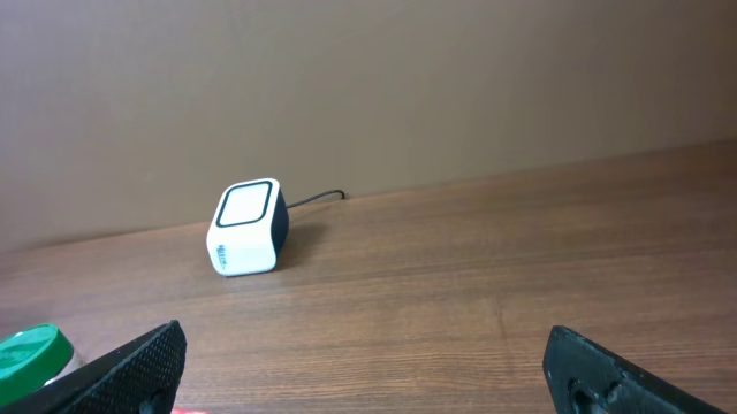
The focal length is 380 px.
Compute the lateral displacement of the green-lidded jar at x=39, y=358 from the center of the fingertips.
25.5 centimetres left.
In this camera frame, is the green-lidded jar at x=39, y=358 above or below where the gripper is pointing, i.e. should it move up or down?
Down.
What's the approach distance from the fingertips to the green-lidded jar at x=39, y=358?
~14.0 centimetres.
